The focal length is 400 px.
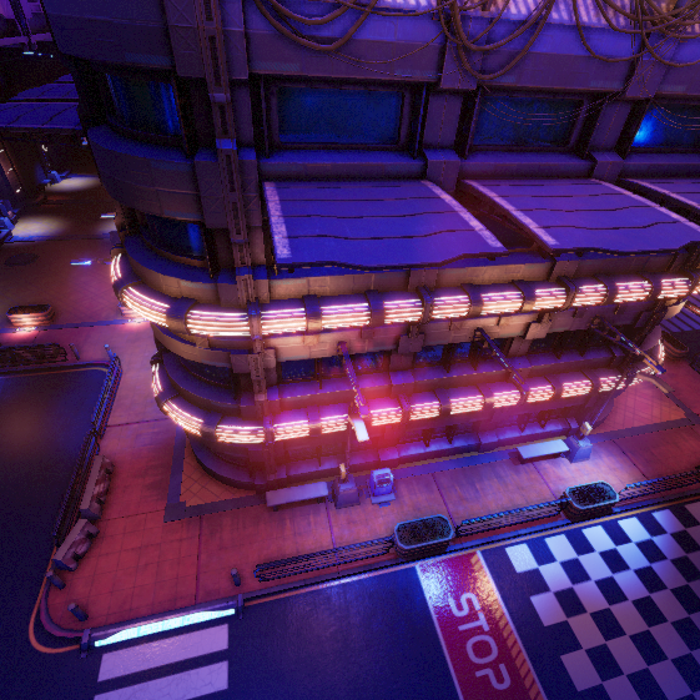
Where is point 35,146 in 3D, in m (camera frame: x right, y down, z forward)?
(-33.15, -21.52, 43.41)

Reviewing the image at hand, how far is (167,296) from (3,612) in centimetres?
1231

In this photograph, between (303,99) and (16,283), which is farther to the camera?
(16,283)

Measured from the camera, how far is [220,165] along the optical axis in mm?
8806

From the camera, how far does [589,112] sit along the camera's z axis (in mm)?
10576

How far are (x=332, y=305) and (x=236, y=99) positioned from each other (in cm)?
531

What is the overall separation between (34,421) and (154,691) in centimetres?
1395

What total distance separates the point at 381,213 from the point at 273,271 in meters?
4.38

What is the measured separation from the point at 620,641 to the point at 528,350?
10.7 metres

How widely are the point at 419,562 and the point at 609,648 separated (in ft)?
22.2

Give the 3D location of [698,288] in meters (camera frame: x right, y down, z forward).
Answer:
(12.66, -2.23, 14.16)

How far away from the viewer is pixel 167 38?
7.54 meters

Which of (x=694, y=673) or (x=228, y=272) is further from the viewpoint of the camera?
(x=694, y=673)

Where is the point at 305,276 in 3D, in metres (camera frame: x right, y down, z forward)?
(-1.24, -2.08, 11.30)

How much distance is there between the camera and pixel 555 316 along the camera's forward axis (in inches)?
570

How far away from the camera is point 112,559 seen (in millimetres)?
14782

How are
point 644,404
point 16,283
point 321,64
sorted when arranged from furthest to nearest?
point 16,283 → point 644,404 → point 321,64

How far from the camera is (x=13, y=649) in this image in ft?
41.9

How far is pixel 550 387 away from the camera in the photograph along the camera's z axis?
52.8 ft

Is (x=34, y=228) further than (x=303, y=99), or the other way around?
(x=34, y=228)

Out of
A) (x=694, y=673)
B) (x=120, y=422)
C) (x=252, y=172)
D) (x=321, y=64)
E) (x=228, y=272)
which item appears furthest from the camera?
(x=120, y=422)

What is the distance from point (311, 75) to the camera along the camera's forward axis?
838cm

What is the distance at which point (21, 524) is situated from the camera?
15853 mm
